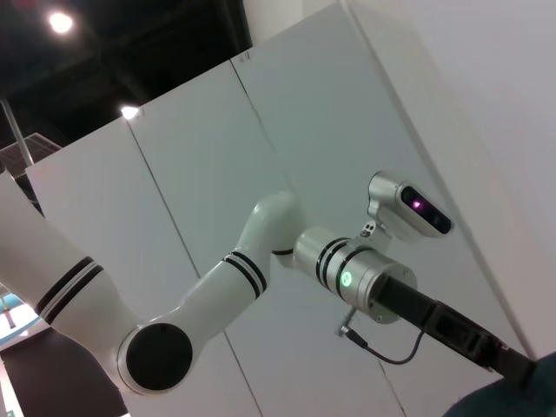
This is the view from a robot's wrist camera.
Distance (the surface at (387, 326), the surface at (444, 67)):
0.72 metres
farther from lens, the surface at (283, 295) or the surface at (112, 83):
The surface at (112, 83)
the surface at (112, 208) vs the surface at (387, 326) nearer:
The surface at (387, 326)
the surface at (444, 67) depth estimate:
1.00 metres
the surface at (175, 226) observed depth:
1.60 metres
distance from camera to the surface at (138, 291):
1.60 metres
